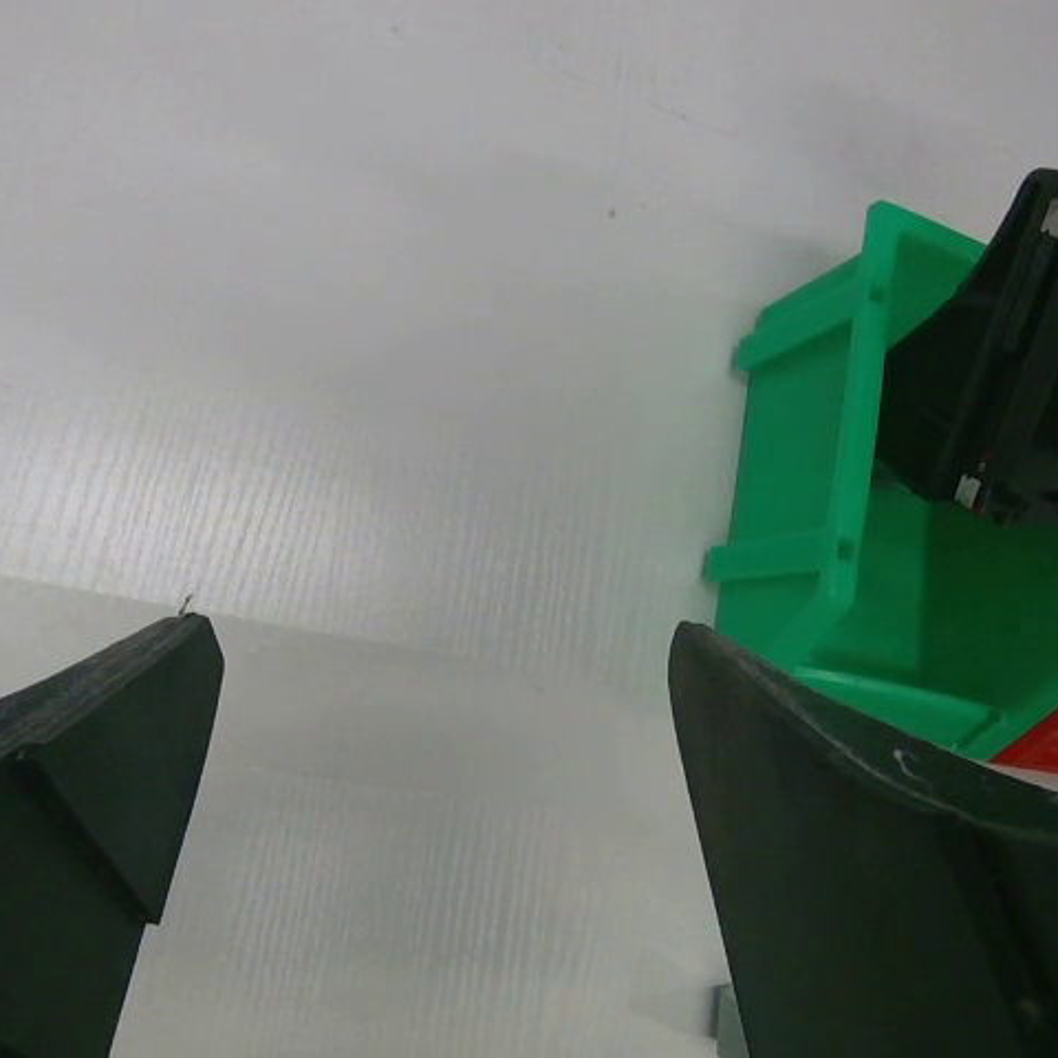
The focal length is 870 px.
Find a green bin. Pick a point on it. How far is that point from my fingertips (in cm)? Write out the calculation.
Where the fingertips would meet: at (439, 631), depth ~ 15.0 cm
Green bin: at (944, 622), depth ~ 35.5 cm
Forward = object depth - fingertip depth = 35.5 - 15.0 = 20.5 cm
Right of the fingertips ~ 20.3 cm
Down from the fingertips ~ 1.9 cm
Straight-line distance = sqrt(forward**2 + right**2 + down**2) = sqrt(20.5**2 + 20.3**2 + 1.9**2) = 28.9 cm
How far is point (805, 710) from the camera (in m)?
0.099
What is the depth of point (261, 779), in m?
0.285
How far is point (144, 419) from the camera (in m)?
0.288
